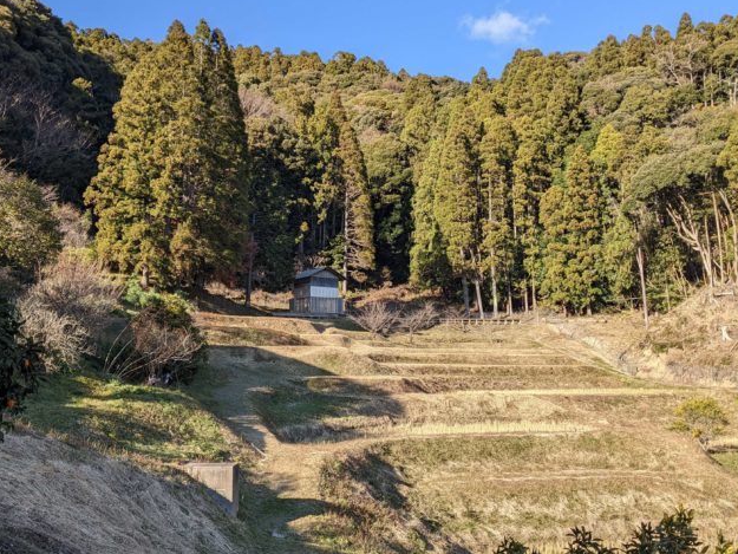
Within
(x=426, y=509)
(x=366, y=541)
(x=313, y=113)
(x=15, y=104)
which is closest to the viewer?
(x=366, y=541)

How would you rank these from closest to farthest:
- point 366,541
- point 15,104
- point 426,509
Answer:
point 366,541, point 426,509, point 15,104

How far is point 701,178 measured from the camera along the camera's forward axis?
3530 cm

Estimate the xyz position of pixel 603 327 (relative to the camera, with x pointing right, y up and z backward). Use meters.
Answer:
(14.23, -3.07, -38.68)

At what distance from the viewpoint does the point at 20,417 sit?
12.6 metres

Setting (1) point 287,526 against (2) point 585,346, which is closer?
(1) point 287,526

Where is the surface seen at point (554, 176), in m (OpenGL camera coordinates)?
(13.73, 7.43, -47.49)

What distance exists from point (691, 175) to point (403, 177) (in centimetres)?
2870

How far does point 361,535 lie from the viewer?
41.9 ft

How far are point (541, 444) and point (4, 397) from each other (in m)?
19.3

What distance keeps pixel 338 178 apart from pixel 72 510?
152 feet

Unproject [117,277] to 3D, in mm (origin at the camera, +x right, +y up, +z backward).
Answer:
(-11947, 0, -30551)

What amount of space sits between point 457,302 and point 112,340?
3295cm

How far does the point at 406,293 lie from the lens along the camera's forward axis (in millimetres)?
53748

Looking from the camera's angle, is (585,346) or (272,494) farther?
(585,346)

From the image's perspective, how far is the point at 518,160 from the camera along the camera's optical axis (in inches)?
1868

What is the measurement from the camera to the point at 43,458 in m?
10.1

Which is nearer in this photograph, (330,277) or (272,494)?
(272,494)

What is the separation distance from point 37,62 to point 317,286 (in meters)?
23.2

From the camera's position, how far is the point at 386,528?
46.7 ft

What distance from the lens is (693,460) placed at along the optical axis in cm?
2088

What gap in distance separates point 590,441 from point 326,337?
52.9 ft

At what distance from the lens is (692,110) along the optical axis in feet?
164
